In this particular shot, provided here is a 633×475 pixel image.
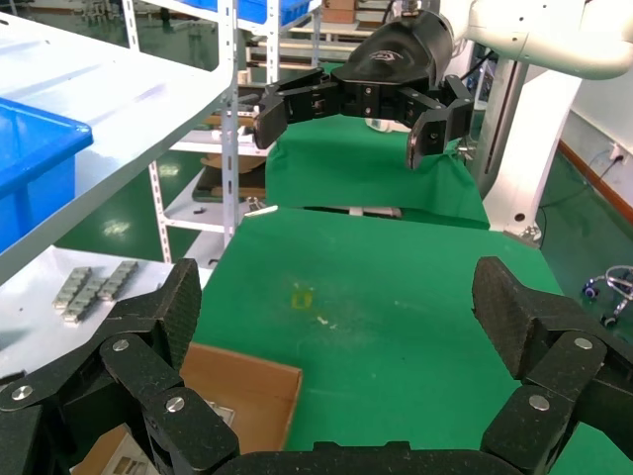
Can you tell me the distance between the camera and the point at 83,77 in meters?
0.639

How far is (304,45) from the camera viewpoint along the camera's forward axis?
2618mm

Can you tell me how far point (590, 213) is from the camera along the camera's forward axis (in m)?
2.839

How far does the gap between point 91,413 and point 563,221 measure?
3083 millimetres

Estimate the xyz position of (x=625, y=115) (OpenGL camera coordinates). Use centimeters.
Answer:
(205.2, 81.2, -289.7)

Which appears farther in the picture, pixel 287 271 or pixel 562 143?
pixel 562 143

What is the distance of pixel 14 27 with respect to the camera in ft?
2.418

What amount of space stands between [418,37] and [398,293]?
0.464 meters

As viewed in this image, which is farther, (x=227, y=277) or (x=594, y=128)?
(x=594, y=128)

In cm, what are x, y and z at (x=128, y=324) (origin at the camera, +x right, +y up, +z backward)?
(-5.1, -2.4, -11.5)

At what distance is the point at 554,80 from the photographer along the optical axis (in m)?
1.629

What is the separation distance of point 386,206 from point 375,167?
136mm

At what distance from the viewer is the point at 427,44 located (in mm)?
334

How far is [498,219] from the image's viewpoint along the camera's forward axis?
196.6 centimetres

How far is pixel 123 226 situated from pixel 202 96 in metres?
1.825

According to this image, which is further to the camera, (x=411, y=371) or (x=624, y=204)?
(x=624, y=204)

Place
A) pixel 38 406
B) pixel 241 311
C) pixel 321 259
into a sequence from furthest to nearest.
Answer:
1. pixel 321 259
2. pixel 241 311
3. pixel 38 406

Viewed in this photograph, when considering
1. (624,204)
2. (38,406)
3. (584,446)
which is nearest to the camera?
(38,406)

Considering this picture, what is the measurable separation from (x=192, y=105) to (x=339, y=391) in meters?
0.443

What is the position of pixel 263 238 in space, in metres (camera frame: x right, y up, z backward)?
(-0.102, -0.003, -0.828)

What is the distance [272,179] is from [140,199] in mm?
1371

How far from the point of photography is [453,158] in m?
1.343

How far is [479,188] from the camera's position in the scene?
1939 millimetres
